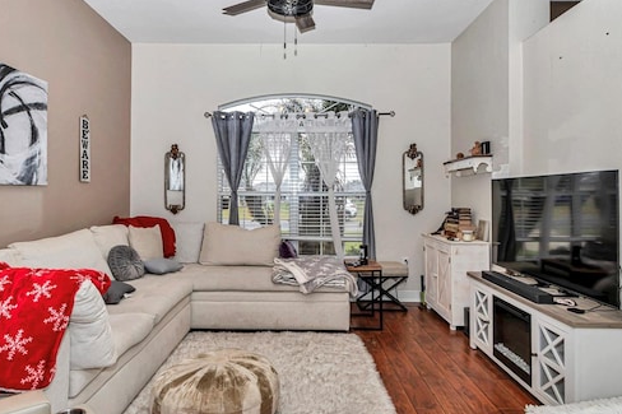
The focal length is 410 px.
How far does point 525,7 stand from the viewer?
352cm

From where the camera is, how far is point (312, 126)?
4.95 m

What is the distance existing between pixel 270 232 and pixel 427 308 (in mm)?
1937

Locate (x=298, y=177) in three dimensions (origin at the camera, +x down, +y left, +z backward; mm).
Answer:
(-367, 156, -5056)

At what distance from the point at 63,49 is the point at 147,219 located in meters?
1.84

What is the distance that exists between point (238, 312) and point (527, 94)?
3138mm

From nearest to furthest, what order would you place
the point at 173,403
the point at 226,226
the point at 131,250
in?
the point at 173,403
the point at 131,250
the point at 226,226

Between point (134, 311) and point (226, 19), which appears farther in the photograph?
point (226, 19)

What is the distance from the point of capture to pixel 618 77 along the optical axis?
2554 millimetres

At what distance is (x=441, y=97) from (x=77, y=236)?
13.6 ft

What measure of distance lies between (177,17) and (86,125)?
1.42 metres

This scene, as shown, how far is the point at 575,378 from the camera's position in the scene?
7.34 feet

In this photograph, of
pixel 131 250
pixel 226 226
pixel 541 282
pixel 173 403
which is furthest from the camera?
pixel 226 226

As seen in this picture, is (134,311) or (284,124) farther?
(284,124)

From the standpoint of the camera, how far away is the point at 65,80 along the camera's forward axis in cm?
341

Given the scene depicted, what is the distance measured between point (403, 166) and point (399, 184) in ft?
0.72

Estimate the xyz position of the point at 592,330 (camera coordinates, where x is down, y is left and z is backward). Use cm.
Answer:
(63, -145, -222)

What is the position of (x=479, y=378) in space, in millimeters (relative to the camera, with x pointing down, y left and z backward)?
(1175, -1153, -2940)

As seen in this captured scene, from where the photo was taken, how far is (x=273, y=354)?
128 inches

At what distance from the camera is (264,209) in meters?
5.06

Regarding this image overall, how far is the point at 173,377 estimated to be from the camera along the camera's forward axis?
84.6 inches

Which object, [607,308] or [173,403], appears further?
[607,308]

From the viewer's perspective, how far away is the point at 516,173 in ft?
11.9
